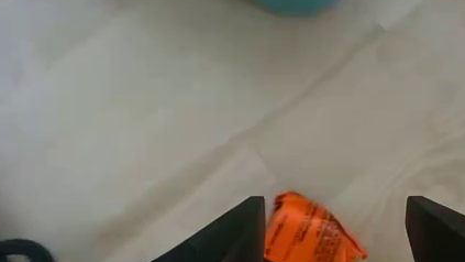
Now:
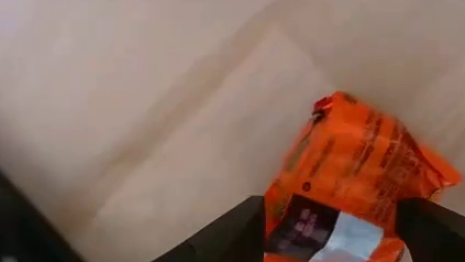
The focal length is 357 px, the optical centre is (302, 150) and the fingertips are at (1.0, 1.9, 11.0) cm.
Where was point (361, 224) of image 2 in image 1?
out of view
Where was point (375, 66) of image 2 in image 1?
[310, 176]
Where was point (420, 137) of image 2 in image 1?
[340, 221]
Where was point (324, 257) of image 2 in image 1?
out of view
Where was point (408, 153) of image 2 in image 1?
[333, 232]
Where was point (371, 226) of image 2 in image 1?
out of view
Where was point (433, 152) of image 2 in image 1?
[348, 232]
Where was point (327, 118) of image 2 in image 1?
[282, 207]
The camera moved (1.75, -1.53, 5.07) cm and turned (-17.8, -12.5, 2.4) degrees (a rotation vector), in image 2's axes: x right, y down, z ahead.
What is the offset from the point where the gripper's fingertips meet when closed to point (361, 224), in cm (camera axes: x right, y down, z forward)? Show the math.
In image 1: out of view, so can't triangulate
Depth ≈ 10.0 cm
Right of the camera = (x − centre x) × depth ÷ focal length = (361 − 302) × 10.0 ÷ 357 = 1.7 cm
Down from the camera = (y − centre y) × depth ÷ focal length = (224 − 150) × 10.0 ÷ 357 = 2.1 cm
From the fingertips = (right, down, depth) − fingertips = (1.7, 2.1, 10.0) − (1.0, 1.9, 11.0) = (0.7, 0.2, -1.0) cm
Between the fingers? yes
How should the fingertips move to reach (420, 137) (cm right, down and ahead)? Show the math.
In image 1: (340, 221)
Lens distortion: small
Without the rotation = (340, 221) rotated by (17.8, 12.5, -2.4) degrees = (422, 106)
Disparity in y = 106 − 137 = -31 px
Pixels from centre = 106 − 150 = -44 px
Depth = (focal length × move down − pixels from centre × move ahead) ÷ disparity = (357 × (-1.53) − (-44) × 5.07) ÷ (-31) = (-546.21 − (-223.08)) ÷ (-31) = -323.13 ÷ (-31) = 10.4 cm
Right of the camera = (x − centre x) × depth ÷ focal length = (420 − 302) × 10.4 ÷ 357 = 3.4 cm
Down from the camera = (y − centre y) × depth ÷ focal length = (137 − 150) × 10.4 ÷ 357 = -0.4 cm
From the fingertips = (right, down, depth) − fingertips = (3.4, -0.4, 10.4) − (1.0, 1.9, 11.0) = (2.4, -2.3, -0.6) cm
Between the fingers? no
